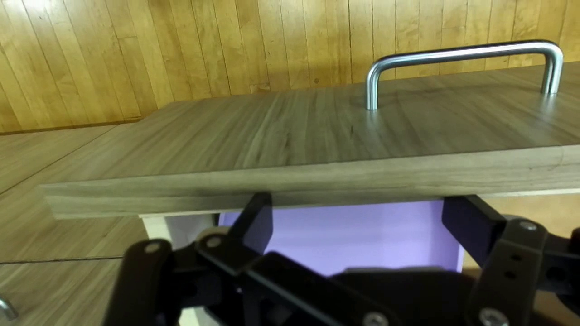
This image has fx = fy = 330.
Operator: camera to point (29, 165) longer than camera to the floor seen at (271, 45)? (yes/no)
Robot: no
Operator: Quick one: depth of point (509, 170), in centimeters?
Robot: around 13.5 centimeters
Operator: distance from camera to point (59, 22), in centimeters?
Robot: around 90.7 centimeters
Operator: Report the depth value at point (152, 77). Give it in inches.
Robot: around 36.4 inches
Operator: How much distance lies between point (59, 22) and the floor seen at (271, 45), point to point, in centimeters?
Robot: around 58.8 centimeters
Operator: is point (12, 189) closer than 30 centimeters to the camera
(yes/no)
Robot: no
